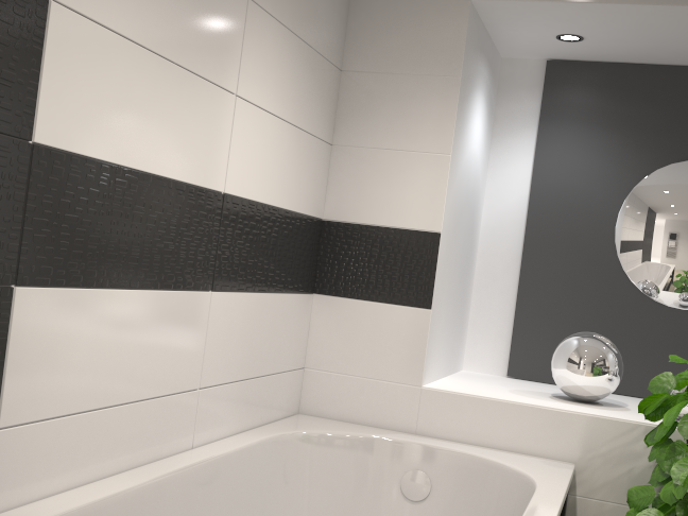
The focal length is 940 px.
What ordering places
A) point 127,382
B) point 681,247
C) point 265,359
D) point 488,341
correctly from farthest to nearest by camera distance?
point 488,341, point 681,247, point 265,359, point 127,382

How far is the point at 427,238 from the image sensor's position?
340 cm

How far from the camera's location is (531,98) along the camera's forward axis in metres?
4.16

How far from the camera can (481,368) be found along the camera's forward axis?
4.17 metres

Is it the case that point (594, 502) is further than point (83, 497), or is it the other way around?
point (594, 502)

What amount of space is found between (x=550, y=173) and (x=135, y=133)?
2.37 metres

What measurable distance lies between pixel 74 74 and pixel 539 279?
8.61 ft

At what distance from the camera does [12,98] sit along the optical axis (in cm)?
173

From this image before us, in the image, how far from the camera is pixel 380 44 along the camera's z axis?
3481 mm

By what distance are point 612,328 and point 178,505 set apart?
2.26 m

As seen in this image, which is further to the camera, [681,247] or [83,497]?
[681,247]

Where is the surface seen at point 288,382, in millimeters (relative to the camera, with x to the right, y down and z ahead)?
(-200, 447, 3363)

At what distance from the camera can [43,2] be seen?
1.79 meters

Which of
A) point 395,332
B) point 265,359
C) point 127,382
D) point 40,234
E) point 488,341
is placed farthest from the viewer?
point 488,341

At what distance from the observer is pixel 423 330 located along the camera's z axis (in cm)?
339

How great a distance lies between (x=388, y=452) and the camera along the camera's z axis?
324cm

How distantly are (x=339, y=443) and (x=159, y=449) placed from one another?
893 millimetres

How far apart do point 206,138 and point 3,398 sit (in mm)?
968

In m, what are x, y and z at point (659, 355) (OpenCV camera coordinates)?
(1.31, 0.40, 3.93)

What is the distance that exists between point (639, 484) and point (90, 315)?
1988 mm

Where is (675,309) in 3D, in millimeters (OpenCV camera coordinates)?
(1370, 213, 3918)

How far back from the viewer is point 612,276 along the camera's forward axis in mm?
3998

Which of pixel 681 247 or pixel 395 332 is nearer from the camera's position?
pixel 395 332
